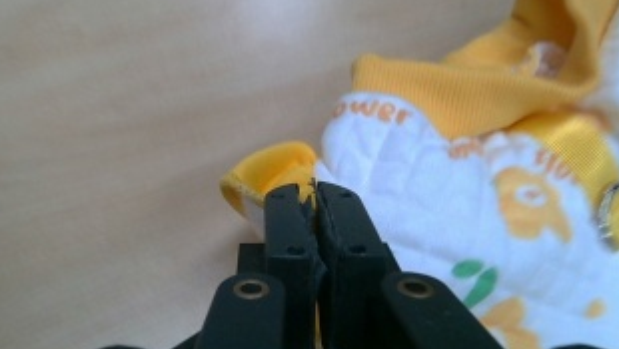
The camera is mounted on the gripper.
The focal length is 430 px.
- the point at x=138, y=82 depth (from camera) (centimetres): 18.3
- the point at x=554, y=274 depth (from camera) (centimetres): 11.8
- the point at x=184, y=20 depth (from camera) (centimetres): 20.8
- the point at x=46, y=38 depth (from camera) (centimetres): 19.1
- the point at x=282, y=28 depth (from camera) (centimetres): 21.3
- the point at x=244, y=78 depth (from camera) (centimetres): 19.2
